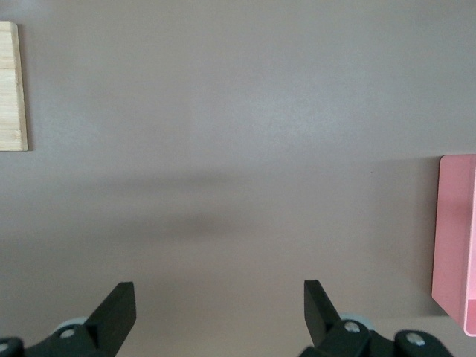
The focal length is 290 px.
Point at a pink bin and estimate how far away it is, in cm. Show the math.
Position in the image: (454, 231)
Endpoints: (453, 155), (453, 318)
Apparent span = 318 - 155 = 163 px
Real span ≈ 30.0 cm
Depth = focal length · real span / apparent span = 290 · 30.0 / 163 = 53.4 cm
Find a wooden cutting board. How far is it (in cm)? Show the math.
Position in the image: (11, 86)
Endpoints: (14, 23), (14, 151)
Apparent span = 151 - 23 = 128 px
Real span ≈ 23.5 cm
Depth = focal length · real span / apparent span = 290 · 23.5 / 128 = 53.2 cm
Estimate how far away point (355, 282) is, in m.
0.59
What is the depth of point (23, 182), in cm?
57.4
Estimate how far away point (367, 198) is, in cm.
57.0
